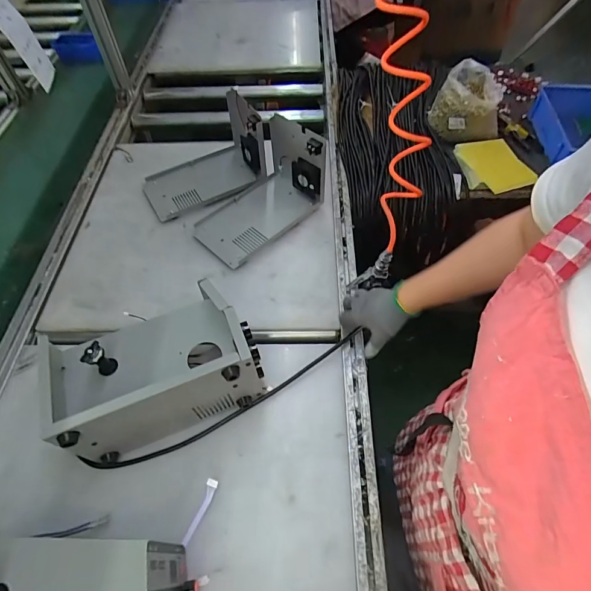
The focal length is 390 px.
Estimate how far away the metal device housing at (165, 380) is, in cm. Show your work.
Endpoints: (41, 427), (257, 348)
Real span ≈ 36.5 cm
Span in the image = sqrt((257 - 41)^2 + (427 - 348)^2) = 230 px
Depth = focal length * real span / span in the image = 390 * 36.5 / 230 = 61.9 cm
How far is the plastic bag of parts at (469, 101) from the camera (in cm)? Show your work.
Endpoints: (466, 58), (465, 142)
Real span ≈ 22.3 cm
Span in the image = sqrt((466 - 465)^2 + (142 - 58)^2) = 84 px
Depth = focal length * real span / span in the image = 390 * 22.3 / 84 = 103.5 cm
